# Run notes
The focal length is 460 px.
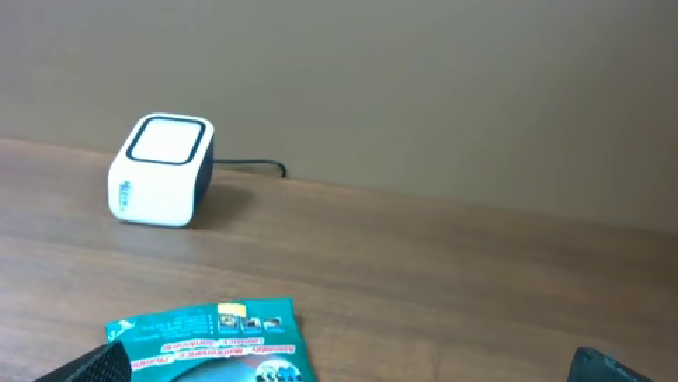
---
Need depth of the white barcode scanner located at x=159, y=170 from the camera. 47.6 cm or so.
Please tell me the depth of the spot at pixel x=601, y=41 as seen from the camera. That's 53.0 cm.
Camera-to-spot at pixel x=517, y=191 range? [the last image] I'd say 61.9 cm.
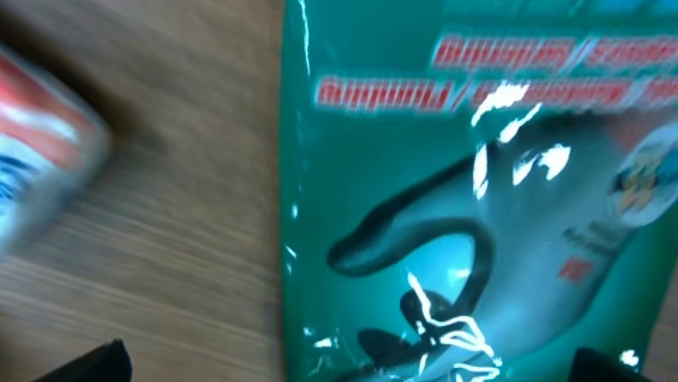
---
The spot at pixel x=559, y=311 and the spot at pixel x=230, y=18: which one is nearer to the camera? The spot at pixel x=230, y=18 sits closer.
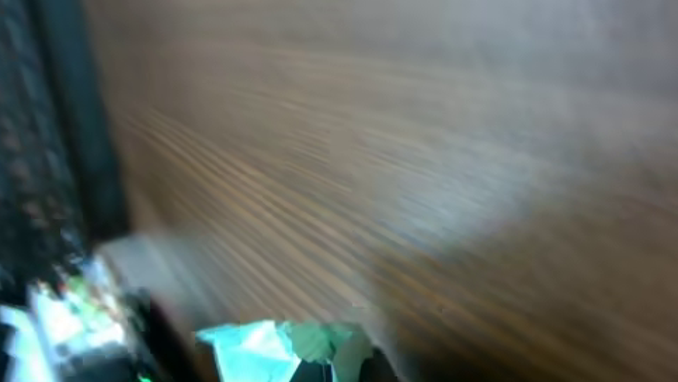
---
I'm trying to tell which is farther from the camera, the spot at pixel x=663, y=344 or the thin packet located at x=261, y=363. The more distant is the thin packet located at x=261, y=363.
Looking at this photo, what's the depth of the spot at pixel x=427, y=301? The depth is 11.7 cm.
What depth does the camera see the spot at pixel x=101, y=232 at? 43.8 cm.
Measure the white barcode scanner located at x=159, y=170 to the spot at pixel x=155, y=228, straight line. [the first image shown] Around 6.2 cm.
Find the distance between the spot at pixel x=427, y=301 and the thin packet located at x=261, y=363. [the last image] Somewhere around 4.4 cm.
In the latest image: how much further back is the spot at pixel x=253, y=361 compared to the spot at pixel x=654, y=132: The spot at pixel x=253, y=361 is farther by 4.7 cm.
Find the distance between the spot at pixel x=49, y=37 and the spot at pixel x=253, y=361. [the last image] 38.2 cm or so.
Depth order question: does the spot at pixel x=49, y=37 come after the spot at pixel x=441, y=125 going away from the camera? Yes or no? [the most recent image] Yes.
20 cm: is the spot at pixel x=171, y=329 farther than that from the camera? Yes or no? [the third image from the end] Yes.
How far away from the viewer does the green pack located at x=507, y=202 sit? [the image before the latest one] 12.2 cm, roughly.
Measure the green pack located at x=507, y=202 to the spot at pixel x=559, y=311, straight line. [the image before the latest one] Approximately 4.9 cm.
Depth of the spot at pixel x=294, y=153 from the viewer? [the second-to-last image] Roughly 12.3 cm from the viewpoint.
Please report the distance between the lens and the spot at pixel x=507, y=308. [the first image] The spot at pixel x=507, y=308 sits about 42.4 cm away.
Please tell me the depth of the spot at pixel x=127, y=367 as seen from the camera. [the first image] Roughly 9.6 cm.
